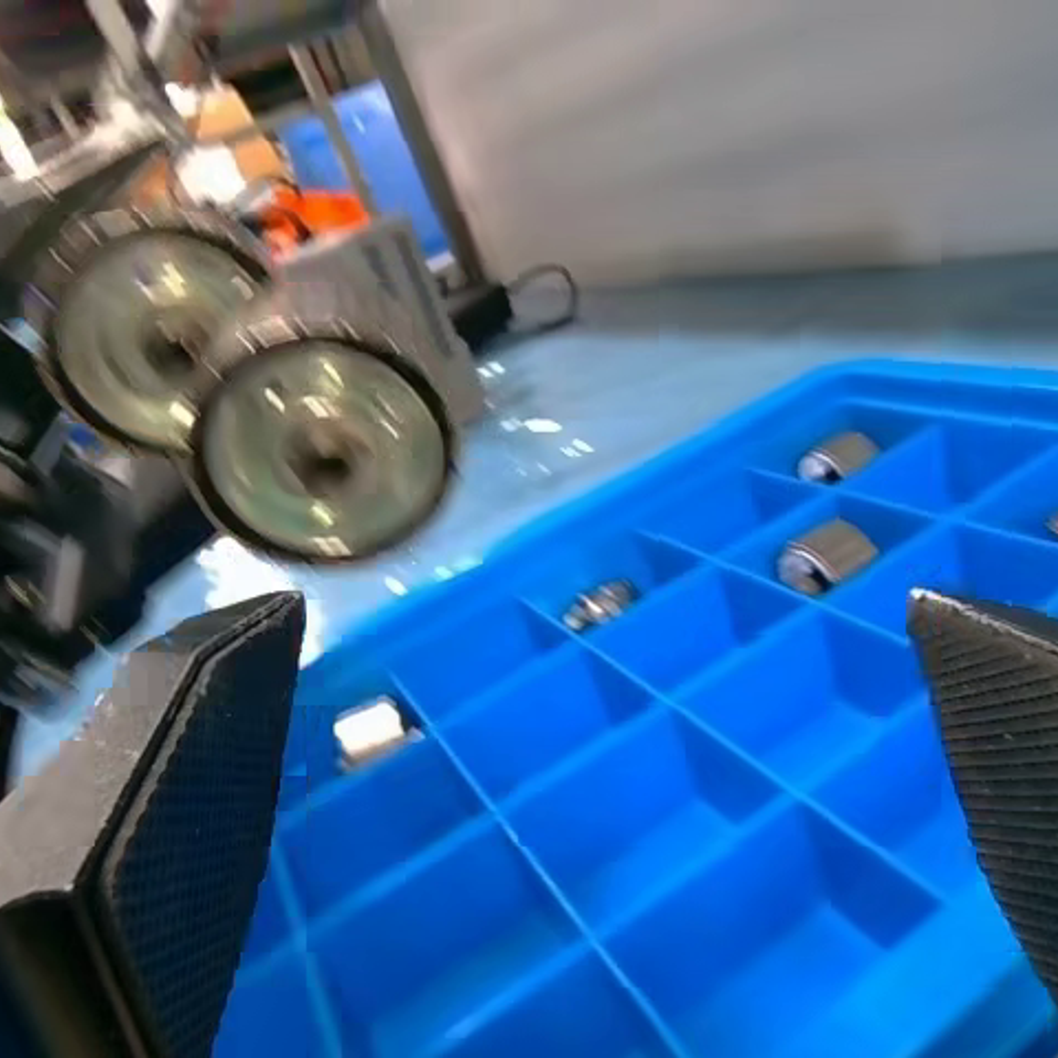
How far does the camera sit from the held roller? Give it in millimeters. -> 117 mm
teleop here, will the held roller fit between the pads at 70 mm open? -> yes
